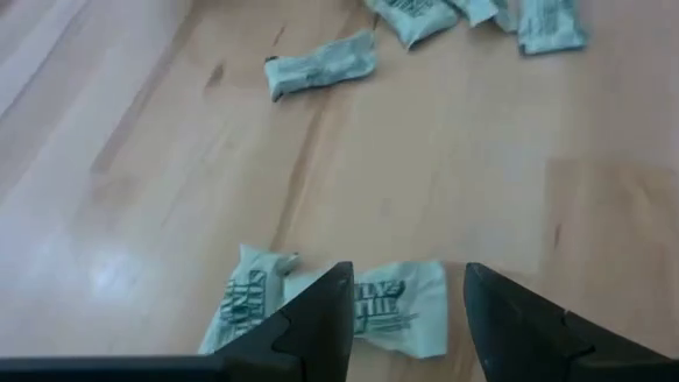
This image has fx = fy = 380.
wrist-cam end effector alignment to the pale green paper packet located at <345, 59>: left: 2.5cm and up: 6.3cm
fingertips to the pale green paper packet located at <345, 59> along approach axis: 10.0cm
